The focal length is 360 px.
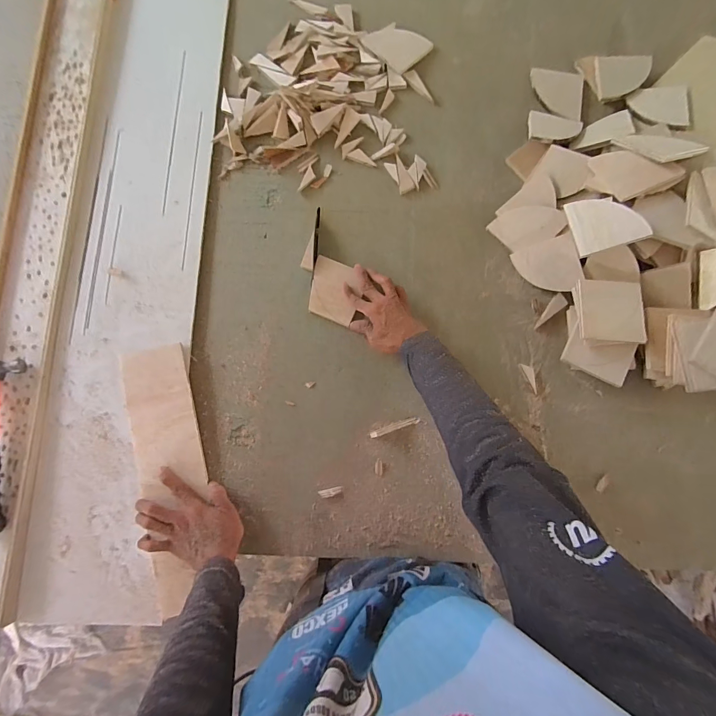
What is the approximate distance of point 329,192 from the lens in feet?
2.189

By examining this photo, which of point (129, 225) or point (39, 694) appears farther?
point (39, 694)

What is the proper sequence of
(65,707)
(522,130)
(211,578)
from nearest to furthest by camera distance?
1. (211,578)
2. (522,130)
3. (65,707)

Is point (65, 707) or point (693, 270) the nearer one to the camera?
point (693, 270)

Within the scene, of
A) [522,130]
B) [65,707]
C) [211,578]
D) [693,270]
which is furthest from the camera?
[65,707]

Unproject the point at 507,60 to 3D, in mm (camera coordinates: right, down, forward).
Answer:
(287, -567, 704)

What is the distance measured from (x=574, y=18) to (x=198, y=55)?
0.722 metres

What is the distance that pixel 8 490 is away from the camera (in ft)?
1.855

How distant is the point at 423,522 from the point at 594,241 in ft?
1.708

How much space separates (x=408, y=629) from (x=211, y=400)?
44.8cm

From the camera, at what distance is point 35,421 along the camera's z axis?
581 millimetres

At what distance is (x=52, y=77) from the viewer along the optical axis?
2.193ft

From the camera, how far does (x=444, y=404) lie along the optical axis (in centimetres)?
45.4

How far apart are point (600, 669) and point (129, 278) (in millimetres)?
745

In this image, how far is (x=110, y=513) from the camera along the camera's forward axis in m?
0.572

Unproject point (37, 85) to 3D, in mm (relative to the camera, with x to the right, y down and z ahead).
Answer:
(-568, -480, 663)

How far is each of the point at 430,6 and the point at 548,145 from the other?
37.4cm

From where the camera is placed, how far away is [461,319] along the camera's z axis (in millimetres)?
630

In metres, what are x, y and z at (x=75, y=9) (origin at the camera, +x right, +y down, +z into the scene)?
(-0.514, -0.633, 0.685)

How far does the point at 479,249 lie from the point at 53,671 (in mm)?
1826

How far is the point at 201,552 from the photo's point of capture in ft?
1.738

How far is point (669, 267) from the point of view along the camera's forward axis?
0.575m

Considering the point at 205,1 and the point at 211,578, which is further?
the point at 205,1
